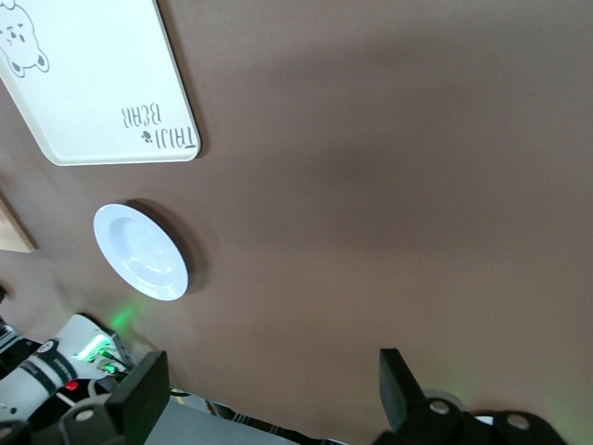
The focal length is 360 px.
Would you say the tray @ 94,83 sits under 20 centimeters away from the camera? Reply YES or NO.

NO

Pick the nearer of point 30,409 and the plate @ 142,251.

the plate @ 142,251

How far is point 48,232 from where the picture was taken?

approx. 85.4 centimeters

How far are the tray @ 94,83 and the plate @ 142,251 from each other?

approx. 31.8 centimeters

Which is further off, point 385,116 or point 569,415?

point 569,415

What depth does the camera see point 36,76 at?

approx. 58.0 centimeters

